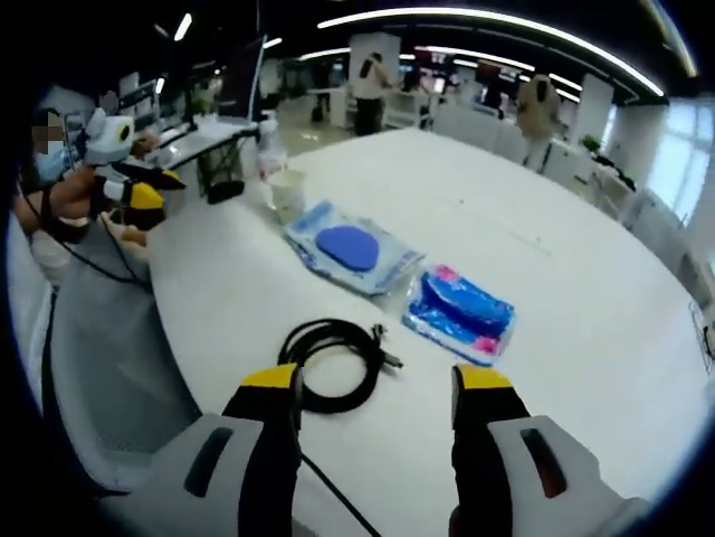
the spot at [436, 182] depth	55.9 cm
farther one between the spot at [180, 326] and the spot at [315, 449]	the spot at [180, 326]
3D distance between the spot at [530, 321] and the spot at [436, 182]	40.8 cm
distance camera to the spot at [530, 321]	27.2 cm
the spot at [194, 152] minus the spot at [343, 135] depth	-292.9 cm
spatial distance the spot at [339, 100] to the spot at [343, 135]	77.2 cm
